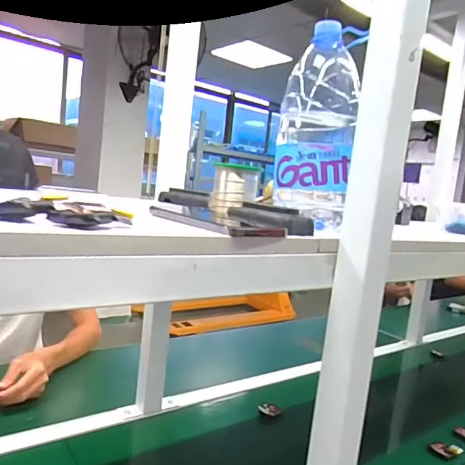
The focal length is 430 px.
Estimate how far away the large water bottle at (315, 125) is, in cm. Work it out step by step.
Edges: (332, 20), (305, 216)
Real span: about 23.0 cm
Apparent span = sqrt((332 - 305)^2 + (216 - 20)^2) = 198 px
Depth = focal length * real span / apparent span = 430 * 23.0 / 198 = 49.9 cm
